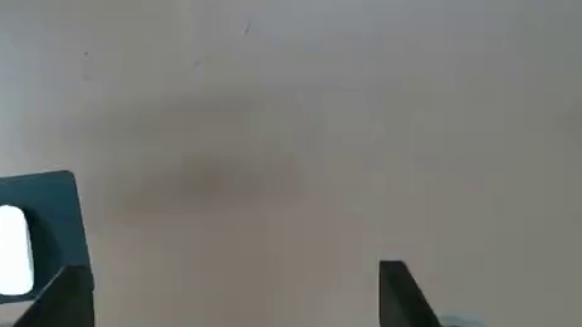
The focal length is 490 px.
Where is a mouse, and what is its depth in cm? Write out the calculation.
Position in the image: (5, 250)
Opposite edges: (1, 205), (10, 294)
Span in the image = √((10 − 1)² + (294 − 205)²) = 89 px
Physical span ≈ 11.0 cm
Depth = focal length × physical span ÷ span in the image = 490 × 11.0 ÷ 89 = 60.6 cm
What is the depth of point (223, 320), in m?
0.622
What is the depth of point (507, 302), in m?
0.615
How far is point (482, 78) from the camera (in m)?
0.575
